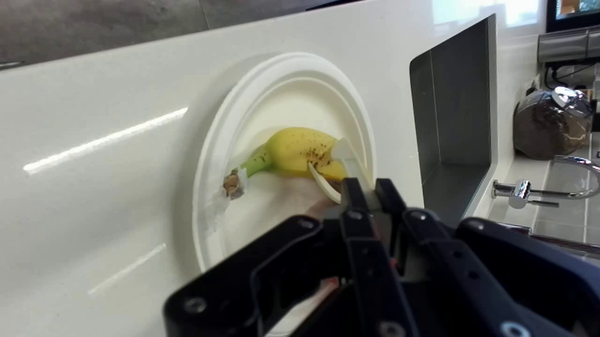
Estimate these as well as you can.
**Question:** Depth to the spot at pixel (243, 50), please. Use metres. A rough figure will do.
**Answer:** Seen from the camera, the spot at pixel (243, 50) lies at a depth of 0.25 metres.

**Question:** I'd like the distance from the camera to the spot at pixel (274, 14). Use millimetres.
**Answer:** From the viewpoint of this photo, the spot at pixel (274, 14) is 1436 millimetres away.

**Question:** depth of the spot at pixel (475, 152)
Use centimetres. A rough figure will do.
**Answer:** Relative to the camera, the spot at pixel (475, 152) sits at a depth of 101 centimetres.

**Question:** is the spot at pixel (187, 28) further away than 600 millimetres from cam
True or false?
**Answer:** true

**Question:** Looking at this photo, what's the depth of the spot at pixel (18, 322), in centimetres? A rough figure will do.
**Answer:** The range from the camera to the spot at pixel (18, 322) is 16 centimetres.

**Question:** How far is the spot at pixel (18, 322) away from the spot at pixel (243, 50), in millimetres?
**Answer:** The distance of the spot at pixel (18, 322) from the spot at pixel (243, 50) is about 201 millimetres.

